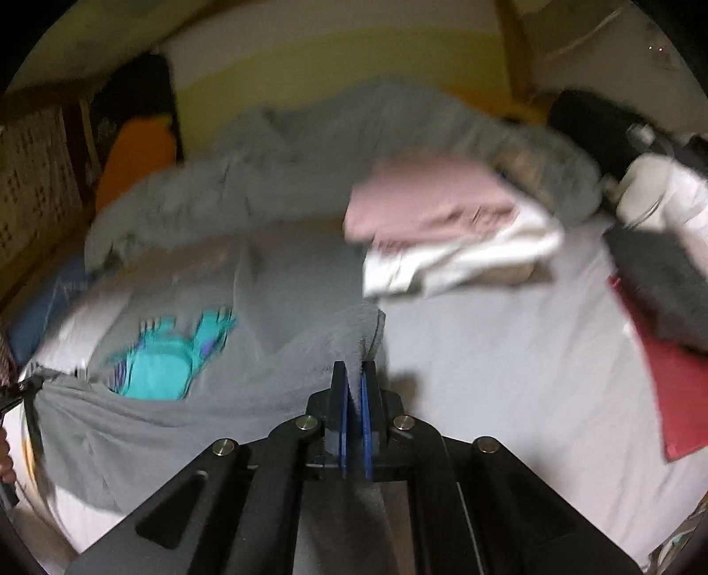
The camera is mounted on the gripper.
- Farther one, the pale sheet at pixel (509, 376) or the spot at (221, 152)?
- The spot at (221, 152)
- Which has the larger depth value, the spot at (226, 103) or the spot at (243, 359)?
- The spot at (226, 103)
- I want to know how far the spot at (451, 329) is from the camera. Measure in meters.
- Around 0.224 m
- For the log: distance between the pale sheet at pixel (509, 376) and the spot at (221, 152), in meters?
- Around 1.020 m
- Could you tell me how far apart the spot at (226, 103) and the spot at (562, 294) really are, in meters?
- Around 1.210 m
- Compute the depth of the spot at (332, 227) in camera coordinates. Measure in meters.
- Around 0.465 m
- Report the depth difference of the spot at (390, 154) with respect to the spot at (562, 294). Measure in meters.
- Around 0.320 m
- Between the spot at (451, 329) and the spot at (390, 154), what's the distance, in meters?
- Around 0.461 m
